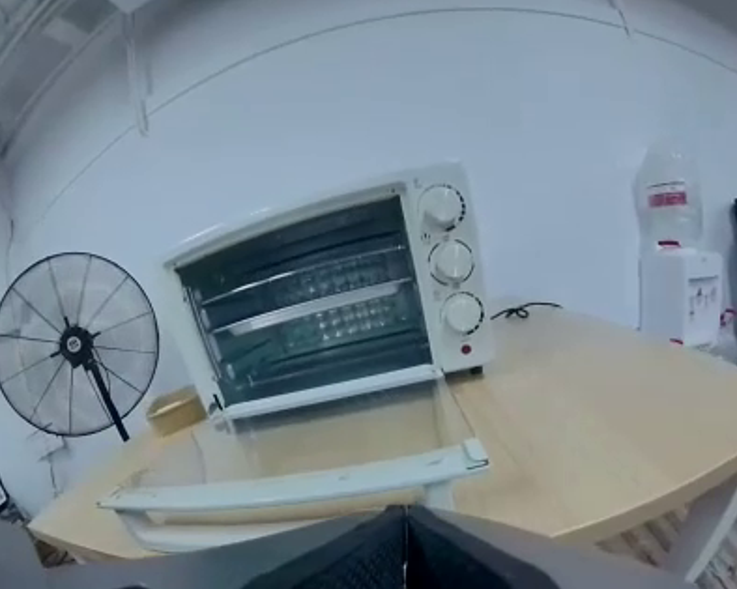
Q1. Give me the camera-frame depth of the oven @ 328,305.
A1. around 0.385 m

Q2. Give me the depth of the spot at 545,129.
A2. around 1.105 m

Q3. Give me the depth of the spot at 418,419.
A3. around 0.285 m

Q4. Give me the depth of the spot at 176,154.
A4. around 1.320 m

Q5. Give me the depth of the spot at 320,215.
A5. around 0.349 m

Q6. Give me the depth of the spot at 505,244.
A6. around 1.158 m

